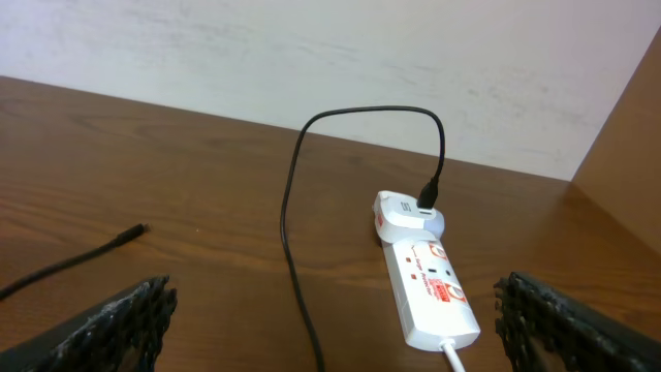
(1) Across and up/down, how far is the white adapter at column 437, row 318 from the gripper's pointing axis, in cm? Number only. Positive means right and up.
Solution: 9.2, -15.0
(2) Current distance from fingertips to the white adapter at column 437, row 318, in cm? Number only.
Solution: 22.5
